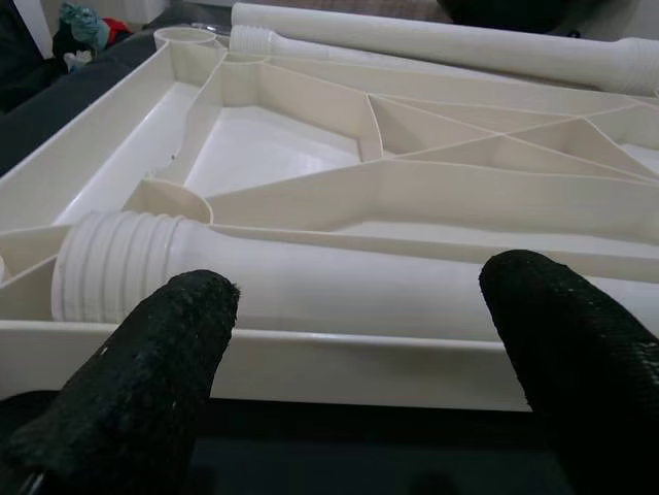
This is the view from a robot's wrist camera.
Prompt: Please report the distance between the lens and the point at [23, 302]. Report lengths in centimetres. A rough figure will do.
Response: 13 cm

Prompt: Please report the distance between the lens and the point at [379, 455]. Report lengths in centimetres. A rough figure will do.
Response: 14 cm

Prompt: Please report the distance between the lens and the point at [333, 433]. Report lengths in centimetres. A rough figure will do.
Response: 14 cm

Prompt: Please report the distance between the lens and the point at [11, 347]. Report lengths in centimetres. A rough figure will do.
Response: 12 cm

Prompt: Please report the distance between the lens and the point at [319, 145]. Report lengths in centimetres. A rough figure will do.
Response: 29 cm

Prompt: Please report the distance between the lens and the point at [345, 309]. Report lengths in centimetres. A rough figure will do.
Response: 13 cm

